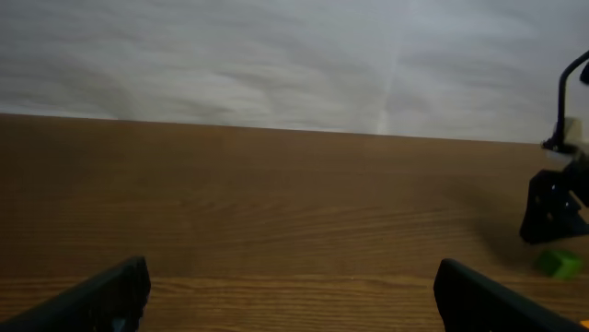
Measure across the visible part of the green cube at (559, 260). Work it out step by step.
True span ≈ 3.2 cm
Opposite edges: (559, 250), (559, 278)
Apparent span = 278 - 250 = 28 px
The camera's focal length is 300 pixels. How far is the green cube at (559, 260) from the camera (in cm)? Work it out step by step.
Distance from the camera = focal length · true span / apparent span = 300 · 3.2 / 28 = 34.3 cm
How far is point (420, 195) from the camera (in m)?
0.463
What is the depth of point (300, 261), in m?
0.328
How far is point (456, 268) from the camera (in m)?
0.086
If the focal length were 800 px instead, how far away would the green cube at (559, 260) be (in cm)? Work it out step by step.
Distance from the camera = focal length · true span / apparent span = 800 · 3.2 / 28 = 91.4 cm
